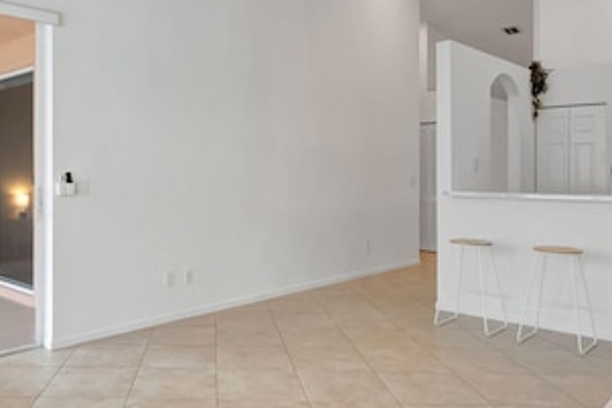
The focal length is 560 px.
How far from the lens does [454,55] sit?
527 cm

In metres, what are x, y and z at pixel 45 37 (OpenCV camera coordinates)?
(-1.91, -1.22, 3.74)

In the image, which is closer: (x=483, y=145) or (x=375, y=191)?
(x=483, y=145)

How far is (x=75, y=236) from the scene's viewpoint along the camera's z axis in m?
3.95

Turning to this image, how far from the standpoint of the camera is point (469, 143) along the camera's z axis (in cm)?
557

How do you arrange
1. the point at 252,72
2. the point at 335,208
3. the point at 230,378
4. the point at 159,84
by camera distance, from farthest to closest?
the point at 335,208, the point at 252,72, the point at 159,84, the point at 230,378

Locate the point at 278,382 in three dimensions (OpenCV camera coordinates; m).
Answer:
(-0.20, 1.10, 3.56)

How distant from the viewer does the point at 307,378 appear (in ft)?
12.0

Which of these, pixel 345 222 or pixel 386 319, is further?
pixel 345 222

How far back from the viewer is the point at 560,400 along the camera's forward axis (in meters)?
3.62

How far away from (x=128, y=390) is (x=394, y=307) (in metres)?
3.02

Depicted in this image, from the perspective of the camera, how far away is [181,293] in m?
4.77

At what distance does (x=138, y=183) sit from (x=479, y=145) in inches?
128

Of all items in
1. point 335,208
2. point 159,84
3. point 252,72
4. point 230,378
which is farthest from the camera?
point 335,208

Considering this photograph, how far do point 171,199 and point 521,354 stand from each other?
2.85 m

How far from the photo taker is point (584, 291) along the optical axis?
4.97 meters

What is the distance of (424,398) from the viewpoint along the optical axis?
348cm

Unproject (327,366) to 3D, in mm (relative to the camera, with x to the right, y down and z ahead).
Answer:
(101, 1080, 3910)

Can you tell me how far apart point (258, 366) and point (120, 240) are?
145cm

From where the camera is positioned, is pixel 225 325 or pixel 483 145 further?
pixel 483 145

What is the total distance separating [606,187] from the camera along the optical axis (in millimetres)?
7169

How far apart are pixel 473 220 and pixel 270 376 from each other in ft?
8.54

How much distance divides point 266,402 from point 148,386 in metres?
0.72
